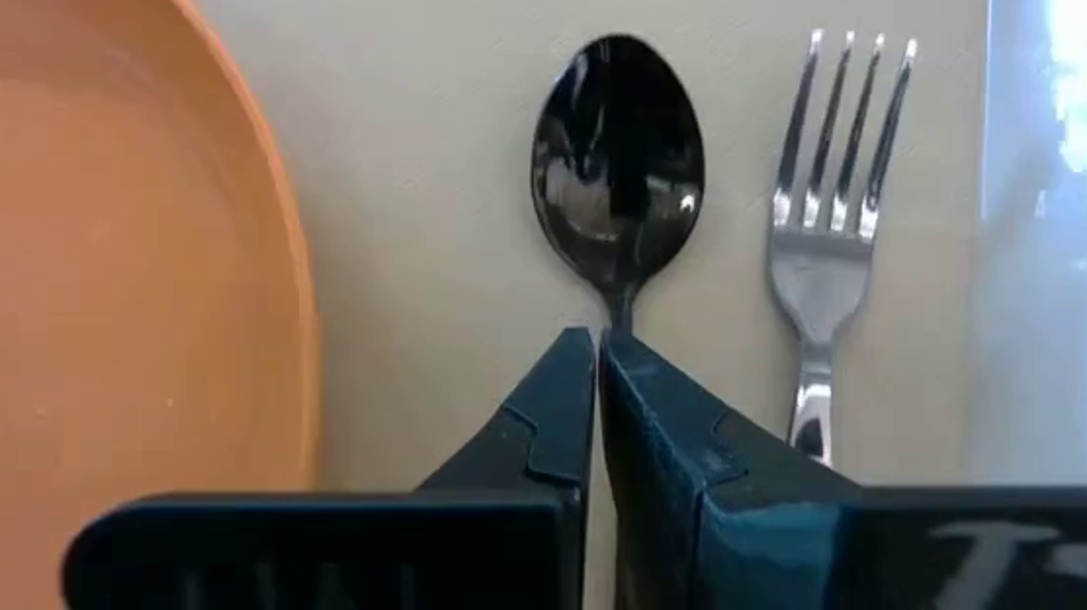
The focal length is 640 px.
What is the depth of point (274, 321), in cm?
14.3
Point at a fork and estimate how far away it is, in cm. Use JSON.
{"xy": [835, 200], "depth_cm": 15.4}
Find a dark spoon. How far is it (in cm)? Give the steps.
Location: (618, 153)
Edge pixels: (558, 253), (677, 79)
Apparent size = sqrt((677 - 558)**2 + (253 - 79)**2) = 211 px
Physical size ~ 5.0 cm
Depth = focal length * physical size / apparent size = 640 * 5.0 / 211 = 15.2 cm
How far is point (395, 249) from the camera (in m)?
0.159
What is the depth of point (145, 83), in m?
0.152
